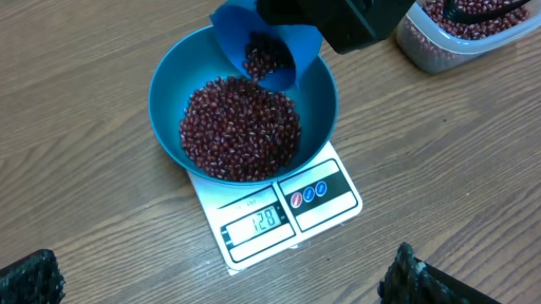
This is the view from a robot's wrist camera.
image from the wrist: is it up or down to get on the blue scoop at (238, 20)
Options: up | down
Answer:
up
Forward distance along the tool axis, fingertips to the white scale at (265, 216)?
Options: 102 millimeters | 146 millimeters | 297 millimeters | 208 millimeters
Answer:
208 millimeters
Euclidean distance, fingertips → the round teal-blue bowl at (196, 62)?
Options: 64 millimeters | 288 millimeters | 30 millimeters | 136 millimeters
Answer:
288 millimeters
How far ahead, along the approach direction, is the blue scoop at (238, 20) from the gripper fingers?
Options: 217 millimeters | 147 millimeters
Answer:
217 millimeters
Should the hand be moved left or right to match up with the white scale at (265, 216)?
Options: right | left
Answer:
right
